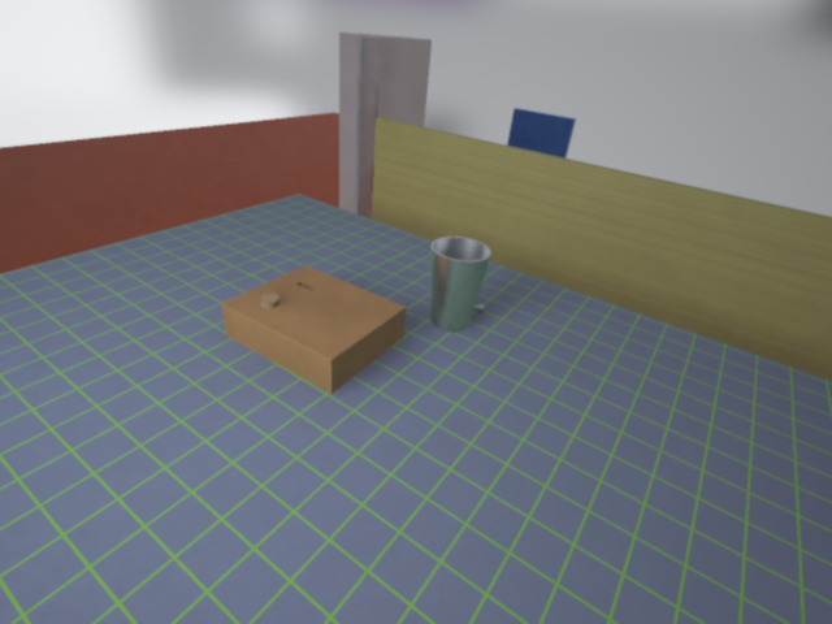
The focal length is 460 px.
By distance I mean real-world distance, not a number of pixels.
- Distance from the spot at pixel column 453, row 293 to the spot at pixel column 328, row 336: 17.1 centimetres
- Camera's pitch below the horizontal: 32°
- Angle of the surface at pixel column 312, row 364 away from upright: 0°
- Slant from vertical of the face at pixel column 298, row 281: 87°
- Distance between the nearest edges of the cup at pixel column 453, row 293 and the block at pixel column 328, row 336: 4.8 centimetres
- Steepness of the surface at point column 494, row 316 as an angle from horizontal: 0°
